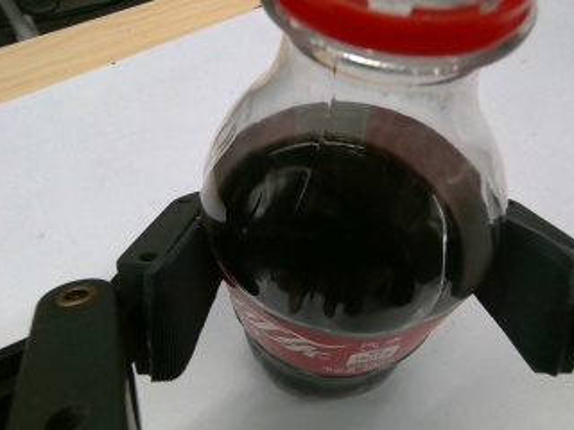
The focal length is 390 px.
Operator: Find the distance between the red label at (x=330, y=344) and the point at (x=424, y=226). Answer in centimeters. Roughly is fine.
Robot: around 3 cm
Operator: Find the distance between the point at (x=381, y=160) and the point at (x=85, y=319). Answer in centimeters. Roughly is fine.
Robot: around 6 cm
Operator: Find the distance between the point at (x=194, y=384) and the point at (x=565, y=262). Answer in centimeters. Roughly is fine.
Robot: around 14 cm
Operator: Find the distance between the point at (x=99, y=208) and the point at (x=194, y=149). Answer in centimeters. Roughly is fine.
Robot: around 6 cm
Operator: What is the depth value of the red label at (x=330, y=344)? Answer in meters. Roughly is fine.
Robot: around 0.08 m
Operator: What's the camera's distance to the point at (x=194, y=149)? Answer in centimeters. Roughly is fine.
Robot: around 22 cm
